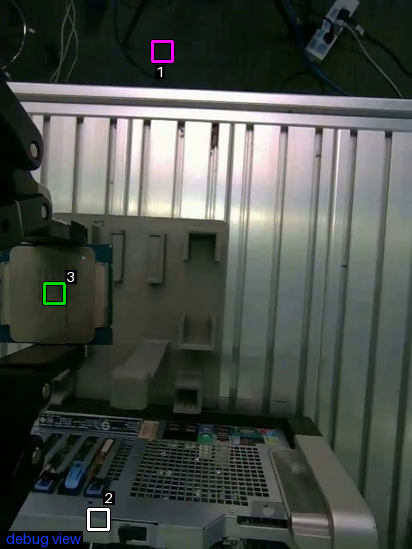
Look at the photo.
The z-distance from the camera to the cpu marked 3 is 14.7 cm.
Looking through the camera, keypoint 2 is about 24.3 cm away.
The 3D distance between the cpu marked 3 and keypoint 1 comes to 128.7 cm.
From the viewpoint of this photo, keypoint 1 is 116.6 cm away.
